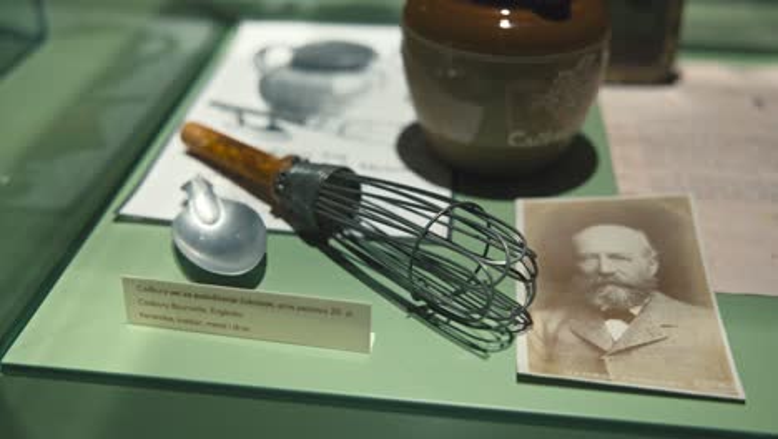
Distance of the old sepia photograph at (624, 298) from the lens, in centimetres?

81.6 centimetres.

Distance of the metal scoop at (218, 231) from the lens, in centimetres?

84.2 centimetres.

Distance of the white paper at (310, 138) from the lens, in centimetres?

97.7 centimetres.

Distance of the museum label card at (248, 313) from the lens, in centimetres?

78.7 centimetres.

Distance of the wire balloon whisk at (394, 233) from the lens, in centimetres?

86.2 centimetres.

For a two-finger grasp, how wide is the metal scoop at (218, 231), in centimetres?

6.4 centimetres.

